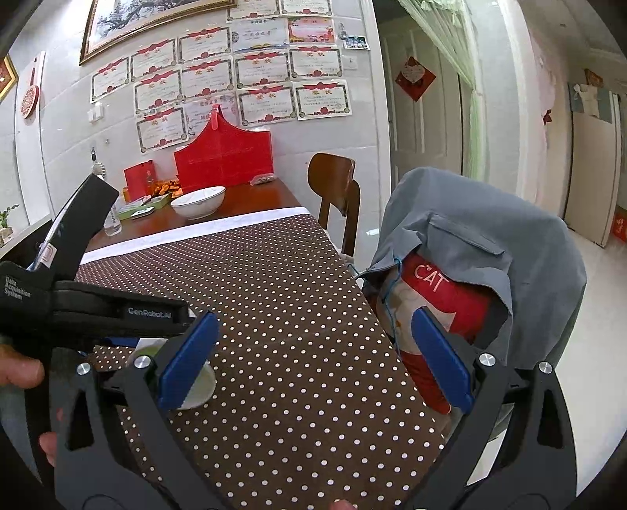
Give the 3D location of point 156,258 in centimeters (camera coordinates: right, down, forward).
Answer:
(-31.6, 3.1, 41.4)

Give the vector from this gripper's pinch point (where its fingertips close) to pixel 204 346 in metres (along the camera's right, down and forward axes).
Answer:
(-0.051, 0.010, -0.035)

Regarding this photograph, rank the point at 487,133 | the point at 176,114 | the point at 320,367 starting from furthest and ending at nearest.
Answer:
the point at 487,133
the point at 176,114
the point at 320,367

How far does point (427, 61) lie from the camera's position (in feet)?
4.625

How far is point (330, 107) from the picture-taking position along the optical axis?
1.098 meters

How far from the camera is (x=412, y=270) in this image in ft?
1.543

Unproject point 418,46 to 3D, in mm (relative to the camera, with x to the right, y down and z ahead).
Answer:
(874, -1652, 1392)

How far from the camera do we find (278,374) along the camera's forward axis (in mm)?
188

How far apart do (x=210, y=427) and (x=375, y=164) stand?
135.4 centimetres

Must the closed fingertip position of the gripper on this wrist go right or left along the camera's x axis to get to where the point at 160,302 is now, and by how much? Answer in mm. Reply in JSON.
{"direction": "left", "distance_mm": 83}

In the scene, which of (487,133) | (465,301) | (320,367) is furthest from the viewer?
(487,133)

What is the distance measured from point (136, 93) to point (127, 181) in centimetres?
47.7

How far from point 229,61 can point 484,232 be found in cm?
123.2

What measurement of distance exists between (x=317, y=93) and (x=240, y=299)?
1.127 metres

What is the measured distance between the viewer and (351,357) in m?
0.196

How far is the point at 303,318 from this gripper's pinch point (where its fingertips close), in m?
0.128

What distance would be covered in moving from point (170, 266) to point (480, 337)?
1.756ft

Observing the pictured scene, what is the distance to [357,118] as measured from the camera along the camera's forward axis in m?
1.152

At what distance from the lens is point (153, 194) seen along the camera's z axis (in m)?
0.930

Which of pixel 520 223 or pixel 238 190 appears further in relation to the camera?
pixel 238 190

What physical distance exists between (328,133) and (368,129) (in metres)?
0.227

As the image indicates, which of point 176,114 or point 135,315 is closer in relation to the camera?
point 135,315

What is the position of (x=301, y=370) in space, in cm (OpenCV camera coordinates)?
(-1.1, 11.1, 18.9)

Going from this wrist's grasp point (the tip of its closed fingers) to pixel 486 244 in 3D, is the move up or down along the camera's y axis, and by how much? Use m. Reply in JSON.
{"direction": "up", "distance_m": 0.034}

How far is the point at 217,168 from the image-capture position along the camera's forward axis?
0.908 metres

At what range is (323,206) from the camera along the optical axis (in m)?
1.052

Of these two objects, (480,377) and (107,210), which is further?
(107,210)
